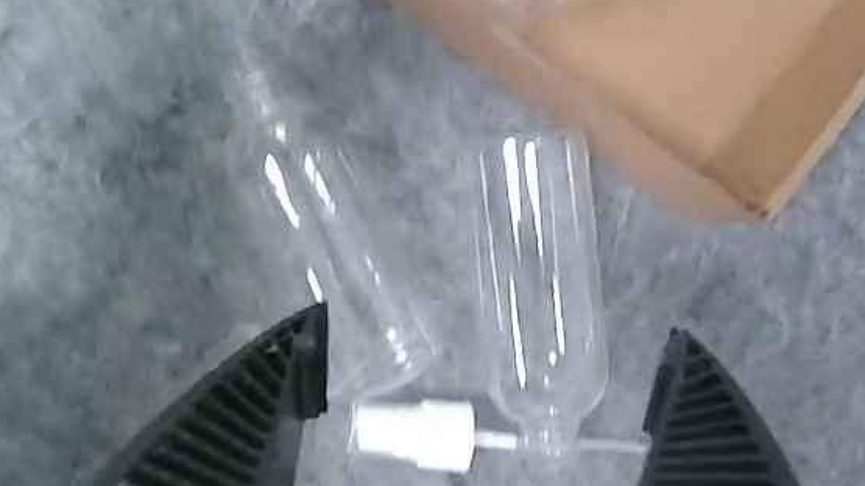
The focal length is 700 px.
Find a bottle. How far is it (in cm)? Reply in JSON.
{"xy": [296, 183], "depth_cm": 24.5}
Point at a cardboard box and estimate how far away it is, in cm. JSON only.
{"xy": [713, 45], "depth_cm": 25.2}
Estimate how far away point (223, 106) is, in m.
0.244
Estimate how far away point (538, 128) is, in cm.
24.9
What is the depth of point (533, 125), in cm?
24.9
